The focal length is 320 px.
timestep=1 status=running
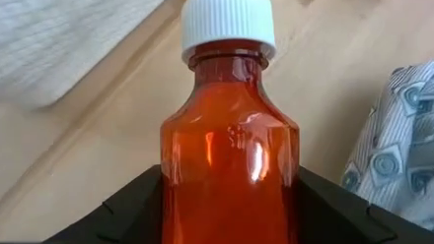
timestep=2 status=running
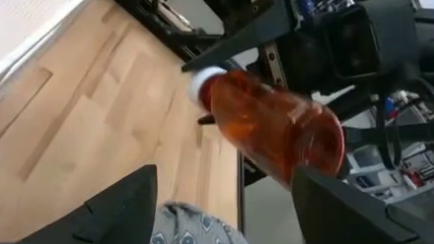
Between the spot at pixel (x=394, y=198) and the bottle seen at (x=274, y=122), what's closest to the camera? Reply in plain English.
Closer: the bottle seen at (x=274, y=122)
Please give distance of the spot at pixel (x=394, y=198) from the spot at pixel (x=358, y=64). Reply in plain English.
Straight line: 2.451m.
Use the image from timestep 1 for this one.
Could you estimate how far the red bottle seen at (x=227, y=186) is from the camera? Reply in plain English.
I'd say 0.081m.
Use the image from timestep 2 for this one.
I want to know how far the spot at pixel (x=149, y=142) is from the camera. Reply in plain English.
Looks like 0.475m.
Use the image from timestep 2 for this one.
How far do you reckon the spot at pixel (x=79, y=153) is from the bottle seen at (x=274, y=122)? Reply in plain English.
It's about 0.308m.
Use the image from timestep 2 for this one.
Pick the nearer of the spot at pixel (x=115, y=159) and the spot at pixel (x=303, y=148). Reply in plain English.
I'd say the spot at pixel (x=303, y=148).
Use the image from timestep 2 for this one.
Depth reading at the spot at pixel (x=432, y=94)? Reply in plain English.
0.225m or so.
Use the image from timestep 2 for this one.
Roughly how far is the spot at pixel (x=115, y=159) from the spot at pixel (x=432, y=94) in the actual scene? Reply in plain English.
Just about 0.341m.
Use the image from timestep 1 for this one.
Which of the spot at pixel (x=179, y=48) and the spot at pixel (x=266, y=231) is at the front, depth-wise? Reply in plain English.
Pretty sure it's the spot at pixel (x=266, y=231).
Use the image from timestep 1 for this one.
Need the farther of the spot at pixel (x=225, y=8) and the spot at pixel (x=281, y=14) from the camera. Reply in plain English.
The spot at pixel (x=281, y=14).
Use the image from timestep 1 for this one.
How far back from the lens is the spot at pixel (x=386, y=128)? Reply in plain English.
It's about 0.162m away.
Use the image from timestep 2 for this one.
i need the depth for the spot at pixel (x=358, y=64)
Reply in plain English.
Its depth is about 0.209m.
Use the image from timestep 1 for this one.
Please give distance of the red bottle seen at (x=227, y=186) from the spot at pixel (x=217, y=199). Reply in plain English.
It comes to 0.004m.
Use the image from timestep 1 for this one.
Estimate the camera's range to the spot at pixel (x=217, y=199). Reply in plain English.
Around 0.081m.
